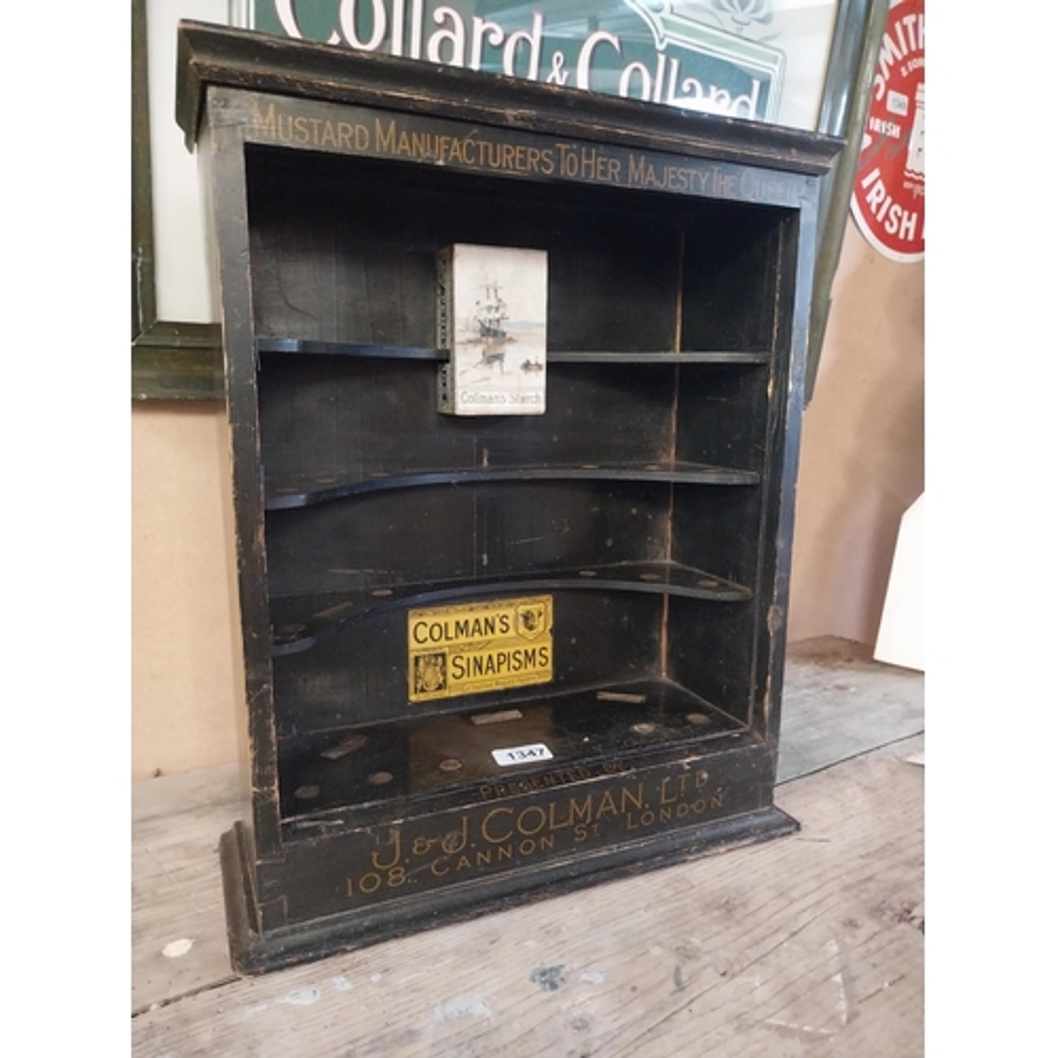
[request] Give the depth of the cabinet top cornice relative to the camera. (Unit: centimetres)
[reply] 72.2 cm.
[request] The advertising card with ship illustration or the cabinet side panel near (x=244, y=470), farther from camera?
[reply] The advertising card with ship illustration.
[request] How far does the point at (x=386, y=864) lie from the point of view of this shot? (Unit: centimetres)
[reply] 78.0 cm.
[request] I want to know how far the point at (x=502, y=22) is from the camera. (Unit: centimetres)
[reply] 91.6 cm.
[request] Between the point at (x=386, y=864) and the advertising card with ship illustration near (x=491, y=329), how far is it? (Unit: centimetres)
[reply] 39.0 cm.
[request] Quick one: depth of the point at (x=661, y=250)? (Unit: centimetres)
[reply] 96.1 cm.
